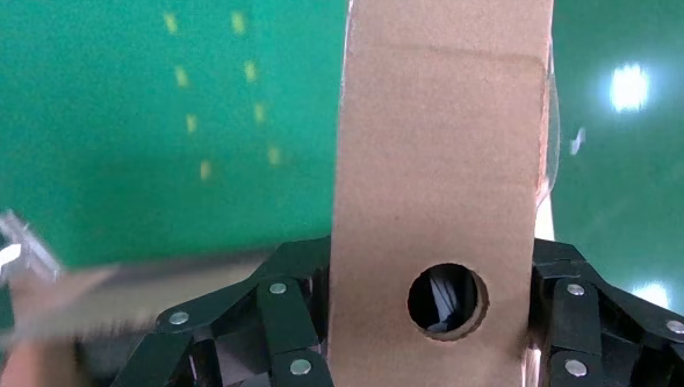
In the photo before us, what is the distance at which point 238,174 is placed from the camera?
0.571m

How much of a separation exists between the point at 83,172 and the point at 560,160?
21.77 inches

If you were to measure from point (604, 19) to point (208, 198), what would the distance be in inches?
21.49

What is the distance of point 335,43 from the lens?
0.586 metres

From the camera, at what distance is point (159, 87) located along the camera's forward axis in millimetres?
564

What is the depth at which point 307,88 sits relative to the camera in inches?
22.97

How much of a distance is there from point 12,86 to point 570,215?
64.6 cm

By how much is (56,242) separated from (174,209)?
11.8cm

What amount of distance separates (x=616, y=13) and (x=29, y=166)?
0.713 metres

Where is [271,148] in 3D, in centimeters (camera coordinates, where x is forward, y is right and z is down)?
(57.7, -7.7, -5.0)

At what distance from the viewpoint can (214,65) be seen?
56.9cm

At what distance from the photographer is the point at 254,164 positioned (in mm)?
574

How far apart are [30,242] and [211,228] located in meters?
0.174

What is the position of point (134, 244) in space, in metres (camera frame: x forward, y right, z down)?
(0.557, -0.216, 0.054)

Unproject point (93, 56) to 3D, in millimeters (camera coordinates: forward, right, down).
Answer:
(558, -254, -141)

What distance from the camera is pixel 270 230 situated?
57.5cm

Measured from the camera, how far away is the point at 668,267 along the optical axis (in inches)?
25.83

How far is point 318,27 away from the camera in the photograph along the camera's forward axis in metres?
0.584
